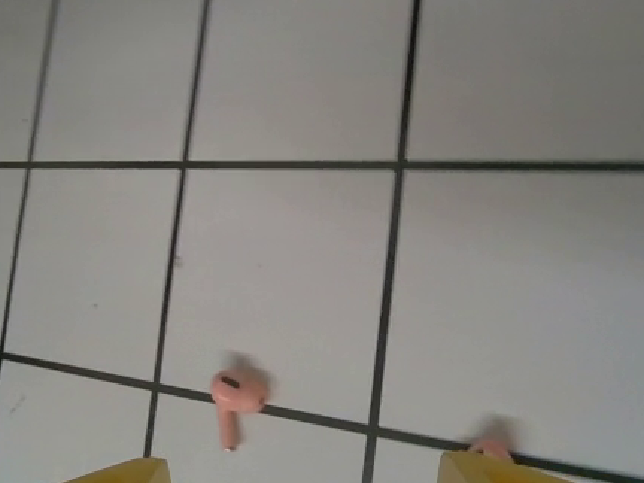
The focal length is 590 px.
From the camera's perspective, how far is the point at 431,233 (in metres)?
0.219

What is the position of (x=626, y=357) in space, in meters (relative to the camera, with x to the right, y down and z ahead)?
(0.097, 0.037, 0.190)

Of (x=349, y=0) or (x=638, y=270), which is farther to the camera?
(x=349, y=0)

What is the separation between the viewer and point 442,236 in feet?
0.714

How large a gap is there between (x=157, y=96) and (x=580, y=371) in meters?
0.214

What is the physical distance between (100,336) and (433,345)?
0.154 metres

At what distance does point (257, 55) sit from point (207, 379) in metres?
0.142

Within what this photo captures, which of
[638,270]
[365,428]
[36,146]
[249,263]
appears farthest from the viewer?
[36,146]

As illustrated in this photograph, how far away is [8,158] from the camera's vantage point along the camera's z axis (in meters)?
0.310

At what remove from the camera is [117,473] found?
0.080 metres

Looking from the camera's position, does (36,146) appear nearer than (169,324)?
No

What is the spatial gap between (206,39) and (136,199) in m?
0.080

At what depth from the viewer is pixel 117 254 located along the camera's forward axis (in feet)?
0.894

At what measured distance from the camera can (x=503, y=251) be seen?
0.209 m

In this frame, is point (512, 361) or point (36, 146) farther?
point (36, 146)

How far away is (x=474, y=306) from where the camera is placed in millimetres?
210

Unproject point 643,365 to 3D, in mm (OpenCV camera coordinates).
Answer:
(101, 39, 188)

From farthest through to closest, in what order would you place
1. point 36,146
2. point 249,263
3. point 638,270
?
point 36,146 → point 249,263 → point 638,270

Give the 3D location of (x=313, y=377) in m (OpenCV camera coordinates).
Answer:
(-0.003, 0.053, 0.227)

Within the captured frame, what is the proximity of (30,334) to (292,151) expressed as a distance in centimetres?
16.3

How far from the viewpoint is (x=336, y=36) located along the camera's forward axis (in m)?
0.247

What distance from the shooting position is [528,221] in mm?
208

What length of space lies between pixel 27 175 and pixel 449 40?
0.722 ft
